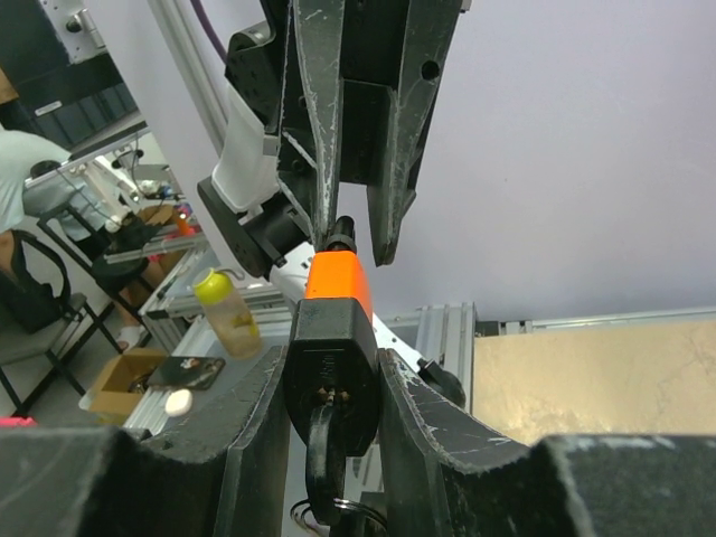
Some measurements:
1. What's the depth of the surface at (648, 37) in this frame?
roughly 56.2 cm
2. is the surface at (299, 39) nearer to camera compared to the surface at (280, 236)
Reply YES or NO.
YES
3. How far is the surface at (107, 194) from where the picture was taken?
roughly 149.0 cm
